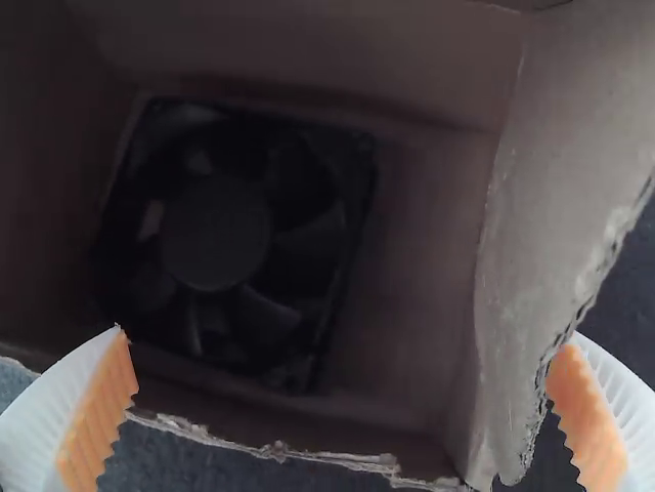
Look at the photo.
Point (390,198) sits 21.9 centimeters from the camera.
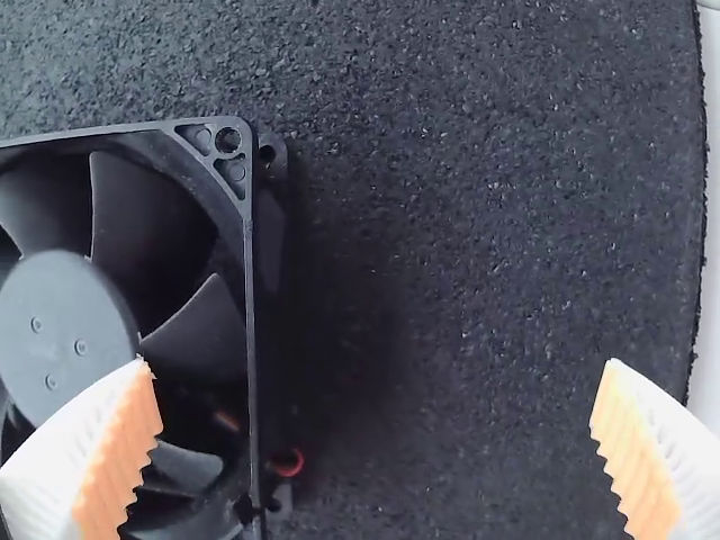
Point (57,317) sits 11.6 centimeters from the camera.
